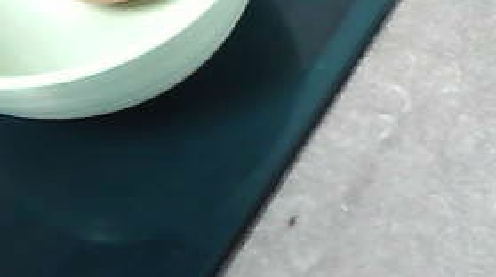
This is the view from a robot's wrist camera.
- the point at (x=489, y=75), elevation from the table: 0.0 cm
